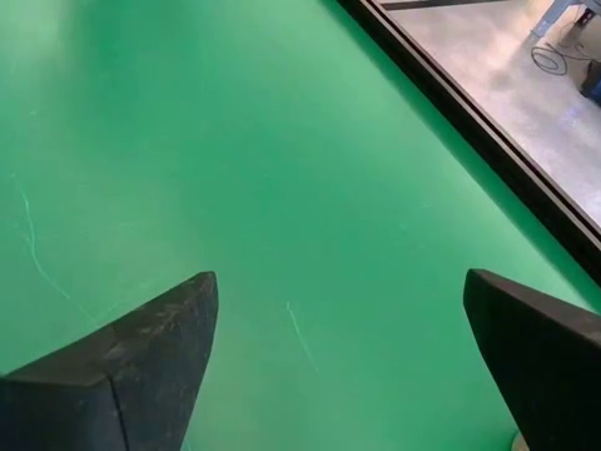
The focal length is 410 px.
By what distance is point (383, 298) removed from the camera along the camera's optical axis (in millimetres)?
223

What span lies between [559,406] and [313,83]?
10.98 inches

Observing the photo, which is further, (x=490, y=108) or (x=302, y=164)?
(x=490, y=108)

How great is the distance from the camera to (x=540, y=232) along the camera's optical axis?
0.284 m

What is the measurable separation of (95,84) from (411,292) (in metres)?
0.230

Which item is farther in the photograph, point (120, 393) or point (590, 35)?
point (590, 35)

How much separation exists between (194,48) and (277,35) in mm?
73

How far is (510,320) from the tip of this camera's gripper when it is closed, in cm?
4.2

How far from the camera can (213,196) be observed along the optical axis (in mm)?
230

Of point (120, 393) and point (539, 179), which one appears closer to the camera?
point (120, 393)

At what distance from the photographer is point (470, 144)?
31.9 centimetres

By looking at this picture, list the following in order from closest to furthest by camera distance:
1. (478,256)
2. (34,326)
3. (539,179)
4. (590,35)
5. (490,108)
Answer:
(34,326) → (478,256) → (539,179) → (490,108) → (590,35)

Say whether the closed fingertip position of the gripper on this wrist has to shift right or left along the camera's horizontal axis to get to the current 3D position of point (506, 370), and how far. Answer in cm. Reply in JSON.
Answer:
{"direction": "right", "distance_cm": 3.5}

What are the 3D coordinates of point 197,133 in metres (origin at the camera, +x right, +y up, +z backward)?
(-0.064, 0.058, -0.253)

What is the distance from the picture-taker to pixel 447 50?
208.3 centimetres

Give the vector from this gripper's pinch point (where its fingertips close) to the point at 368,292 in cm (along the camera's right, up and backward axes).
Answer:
(2.8, -1.9, -11.3)

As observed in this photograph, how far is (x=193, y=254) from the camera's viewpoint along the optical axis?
0.681 feet

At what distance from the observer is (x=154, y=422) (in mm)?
73

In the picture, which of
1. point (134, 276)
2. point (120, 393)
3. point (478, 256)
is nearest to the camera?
point (120, 393)

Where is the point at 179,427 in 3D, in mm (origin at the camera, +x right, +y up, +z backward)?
(-25, -42, -84)

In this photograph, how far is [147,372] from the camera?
0.229 ft

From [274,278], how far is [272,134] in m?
0.105

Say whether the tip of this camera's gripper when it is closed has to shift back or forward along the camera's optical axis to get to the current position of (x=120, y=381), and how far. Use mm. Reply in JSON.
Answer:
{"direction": "back", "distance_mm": 48}

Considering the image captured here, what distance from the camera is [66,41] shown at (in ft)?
0.875

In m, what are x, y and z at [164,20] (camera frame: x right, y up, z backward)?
(-0.103, 0.156, -0.306)

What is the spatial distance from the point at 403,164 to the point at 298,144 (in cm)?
7.6

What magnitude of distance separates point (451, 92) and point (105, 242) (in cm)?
27.6
